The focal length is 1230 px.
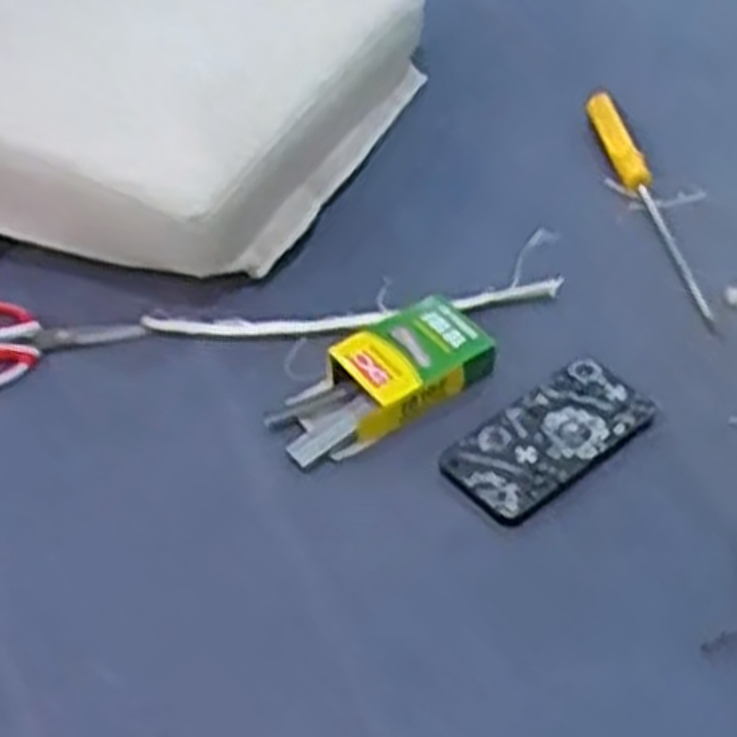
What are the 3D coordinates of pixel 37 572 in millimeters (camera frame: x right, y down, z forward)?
(-232, 143, 843)

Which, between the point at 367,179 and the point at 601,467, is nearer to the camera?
the point at 601,467

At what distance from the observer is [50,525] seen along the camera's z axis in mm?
879

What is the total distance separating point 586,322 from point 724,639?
0.312m

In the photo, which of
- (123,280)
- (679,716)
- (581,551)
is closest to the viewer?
(679,716)

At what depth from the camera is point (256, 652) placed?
0.794m

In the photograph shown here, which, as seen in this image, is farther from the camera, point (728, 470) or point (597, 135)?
point (597, 135)

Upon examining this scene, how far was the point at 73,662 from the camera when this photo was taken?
0.786 m

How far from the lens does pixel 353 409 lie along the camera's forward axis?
949 millimetres

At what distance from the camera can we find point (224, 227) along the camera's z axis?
101.8 cm

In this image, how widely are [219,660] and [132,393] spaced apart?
10.62 inches

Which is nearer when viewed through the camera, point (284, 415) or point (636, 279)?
point (284, 415)

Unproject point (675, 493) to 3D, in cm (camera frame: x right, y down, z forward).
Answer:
(22.2, 9.1, 90.4)

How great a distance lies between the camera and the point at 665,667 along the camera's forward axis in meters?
0.805

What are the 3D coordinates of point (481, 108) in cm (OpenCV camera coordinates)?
(10.9, -25.2, 123.0)

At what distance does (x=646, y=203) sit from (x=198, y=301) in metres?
0.410

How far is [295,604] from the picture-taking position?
0.827m

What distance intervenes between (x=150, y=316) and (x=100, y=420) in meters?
0.108

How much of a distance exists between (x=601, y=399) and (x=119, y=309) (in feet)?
1.334

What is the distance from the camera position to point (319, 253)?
107.1 centimetres

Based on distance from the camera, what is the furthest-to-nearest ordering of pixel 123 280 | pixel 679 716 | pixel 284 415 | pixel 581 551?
pixel 123 280 > pixel 284 415 > pixel 581 551 > pixel 679 716

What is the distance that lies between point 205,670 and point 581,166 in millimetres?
621

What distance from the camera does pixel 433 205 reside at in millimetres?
1124
